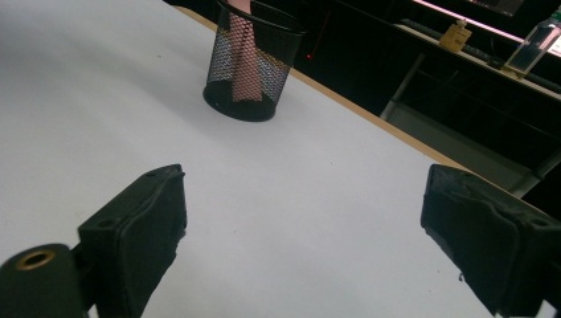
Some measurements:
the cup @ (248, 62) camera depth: 0.27 m
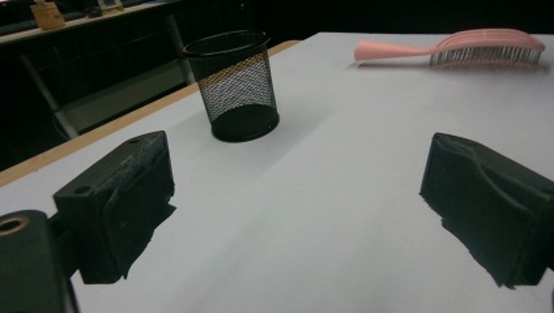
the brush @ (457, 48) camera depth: 0.39 m
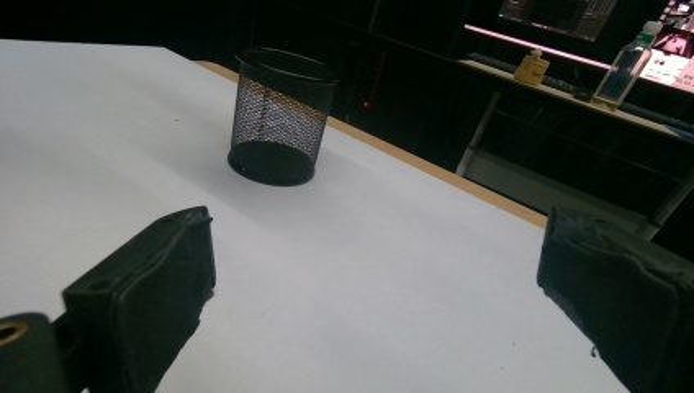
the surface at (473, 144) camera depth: 1.64 m
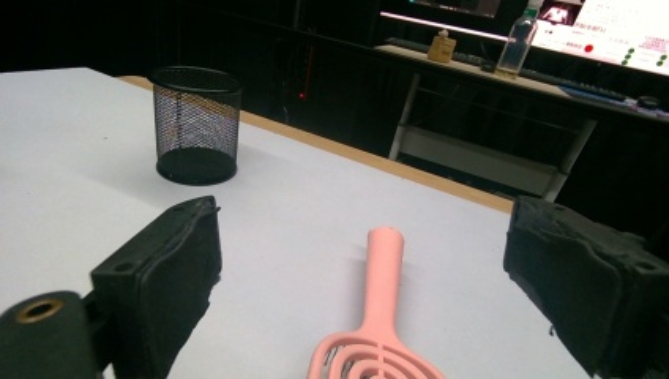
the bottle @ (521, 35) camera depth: 1.15 m
